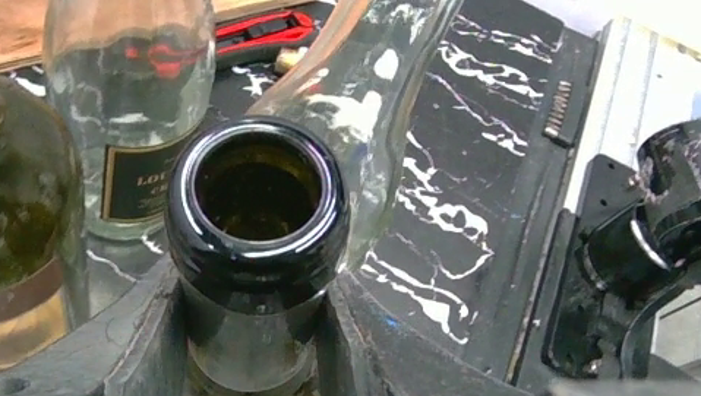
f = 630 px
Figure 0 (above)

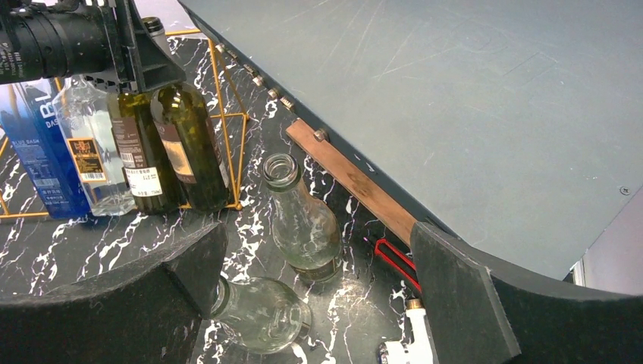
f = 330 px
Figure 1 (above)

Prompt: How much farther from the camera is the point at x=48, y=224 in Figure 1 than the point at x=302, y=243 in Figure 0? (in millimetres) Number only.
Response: 492

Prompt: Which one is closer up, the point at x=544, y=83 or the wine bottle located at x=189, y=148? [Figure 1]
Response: point at x=544, y=83

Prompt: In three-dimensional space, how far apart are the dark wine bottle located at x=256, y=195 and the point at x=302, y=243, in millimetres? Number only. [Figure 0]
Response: 21

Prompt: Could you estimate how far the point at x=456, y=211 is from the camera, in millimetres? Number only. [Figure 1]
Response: 225

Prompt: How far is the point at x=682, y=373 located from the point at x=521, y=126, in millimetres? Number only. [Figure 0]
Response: 215

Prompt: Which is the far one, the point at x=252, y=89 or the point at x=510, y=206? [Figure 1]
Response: point at x=252, y=89

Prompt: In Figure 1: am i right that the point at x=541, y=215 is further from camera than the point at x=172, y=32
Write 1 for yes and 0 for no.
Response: 0

